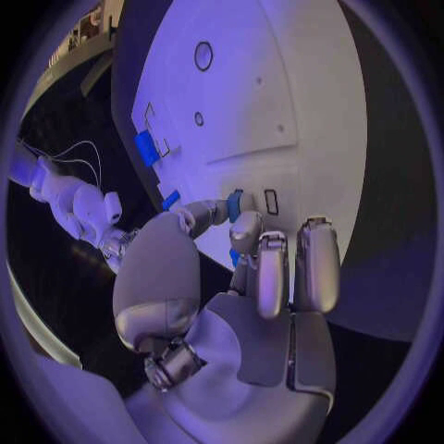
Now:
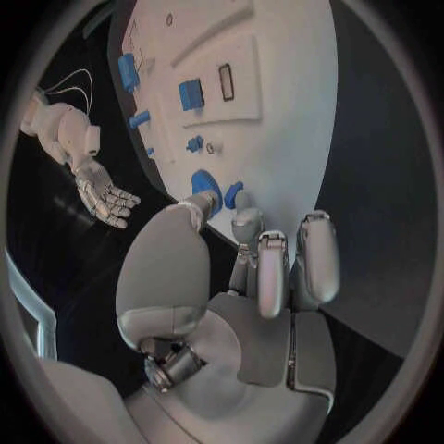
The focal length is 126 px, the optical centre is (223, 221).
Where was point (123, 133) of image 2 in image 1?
[140, 192]
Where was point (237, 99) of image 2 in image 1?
[281, 213]
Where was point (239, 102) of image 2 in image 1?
[282, 215]
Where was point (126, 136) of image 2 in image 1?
[143, 194]
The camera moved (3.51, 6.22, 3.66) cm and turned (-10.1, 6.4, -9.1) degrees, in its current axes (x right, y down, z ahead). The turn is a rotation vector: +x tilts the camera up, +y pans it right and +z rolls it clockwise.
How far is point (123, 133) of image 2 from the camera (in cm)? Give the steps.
In image 1: (140, 192)
Lens distortion: too large to triangulate
Depth ~ 44.3 cm
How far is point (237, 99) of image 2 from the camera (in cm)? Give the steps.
In image 1: (281, 213)
Lens distortion: small
With the camera's turn undone = (281, 213) rotated by (10.1, -6.4, 9.1) degrees = (268, 199)
Disparity in y = 199 - 99 = 100 px
Pixels from centre = 199 - 221 = -22 px
Depth = (focal length * move down - pixels from centre * move ahead) / disparity = (126 * 6.22 - (-22) * 3.66) / 100 = (783.72 - (-80.52)) / 100 = 864.24 / 100 = 8.6 cm
